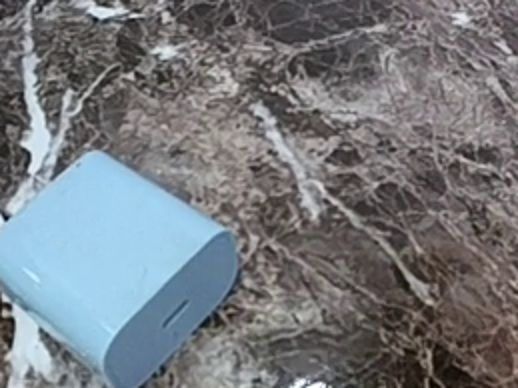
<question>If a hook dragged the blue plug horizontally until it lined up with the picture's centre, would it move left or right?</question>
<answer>Right</answer>
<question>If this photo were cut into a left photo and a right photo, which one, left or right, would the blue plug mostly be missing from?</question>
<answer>Right</answer>
